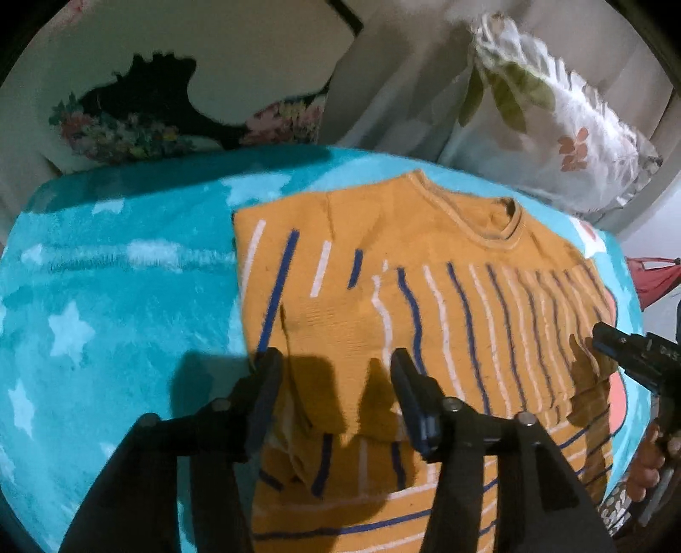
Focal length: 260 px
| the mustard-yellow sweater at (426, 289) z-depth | 0.160 m |
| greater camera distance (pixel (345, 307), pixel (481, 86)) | pixel (481, 86) |
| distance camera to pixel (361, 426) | 0.121 m |
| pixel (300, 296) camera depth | 0.140 m |
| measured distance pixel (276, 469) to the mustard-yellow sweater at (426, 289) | 0.138 m |
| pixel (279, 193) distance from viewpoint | 0.202 m |
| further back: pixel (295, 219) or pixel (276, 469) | pixel (295, 219) |
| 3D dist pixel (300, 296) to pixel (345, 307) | 0.025 m |
